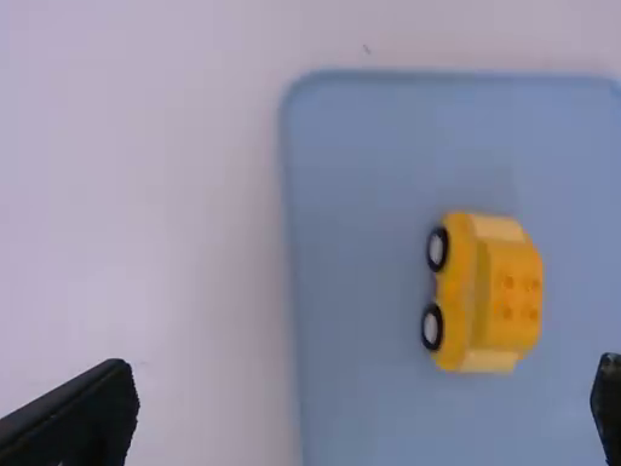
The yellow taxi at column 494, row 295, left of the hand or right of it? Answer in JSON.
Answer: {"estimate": "right"}
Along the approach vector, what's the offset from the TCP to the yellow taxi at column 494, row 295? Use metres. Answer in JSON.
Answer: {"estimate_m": 0.14}
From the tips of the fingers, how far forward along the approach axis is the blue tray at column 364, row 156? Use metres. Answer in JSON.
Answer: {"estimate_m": 0.22}
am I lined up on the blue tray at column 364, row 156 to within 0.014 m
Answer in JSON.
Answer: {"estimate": false}
